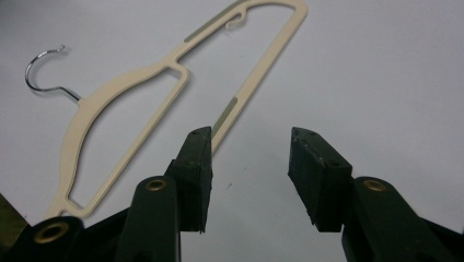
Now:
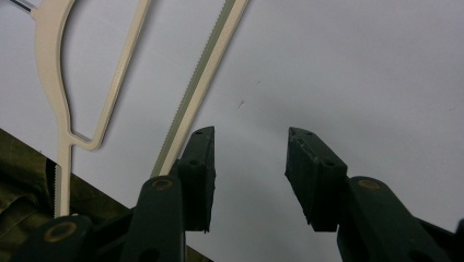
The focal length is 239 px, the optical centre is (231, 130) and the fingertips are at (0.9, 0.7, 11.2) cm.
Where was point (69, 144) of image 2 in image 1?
[60, 209]
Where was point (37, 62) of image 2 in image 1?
[65, 136]
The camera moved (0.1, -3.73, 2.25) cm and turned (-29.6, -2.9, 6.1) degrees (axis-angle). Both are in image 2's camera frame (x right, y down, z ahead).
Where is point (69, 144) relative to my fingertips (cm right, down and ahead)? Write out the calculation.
In image 1: (60, 209)
Lens distortion: small
Corrected for the turn = (60, 209) rotated by (29.6, 2.9, -6.1) degrees = (87, 98)
Parallax in y = 98 - 144 = -46 px
Pixels from centre = 98 - 130 = -32 px
Depth = (focal length · move down - pixels from centre · move ahead) / parallax = (239 · (-3.73) - (-32) · 2.25) / (-46) = (-891.47 - (-72)) / (-46) = -819.47 / (-46) = 17.8 cm
Right of the camera = (x - centre x) · depth / focal length = (69 - 231) · 17.8 / 239 = -12.1 cm
Down from the camera = (y - centre y) · depth / focal length = (144 - 130) · 17.8 / 239 = 1.0 cm
From the fingertips = (right, down, depth) - fingertips = (-12.1, 1.0, 17.8) - (0.9, 0.7, 11.2) = (-13.0, 0.3, 6.6) cm
Is that point where the fingertips would close? no
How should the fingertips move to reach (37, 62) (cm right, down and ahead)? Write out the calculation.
In image 1: (65, 136)
Lens distortion: small
Corrected for the turn = (65, 136) rotated by (29.6, 2.9, -6.1) degrees = (60, 24)
Parallax in y = 24 - 62 = -38 px
Pixels from centre = 24 - 130 = -106 px
Depth = (focal length · move down - pixels from centre · move ahead) / parallax = (239 · (-3.73) - (-106) · 2.25) / (-38) = (-891.47 - (-238.5)) / (-38) = -652.97 / (-38) = 17.2 cm
Right of the camera ≈ -14.1 cm
Down from the camera ≈ -5.0 cm
From the fingertips = (right, down, depth) - fingertips = (-14.1, -5.0, 17.2) - (0.9, 0.7, 11.2) = (-15.0, -5.7, 6.0) cm
Is that point where the fingertips would close? no
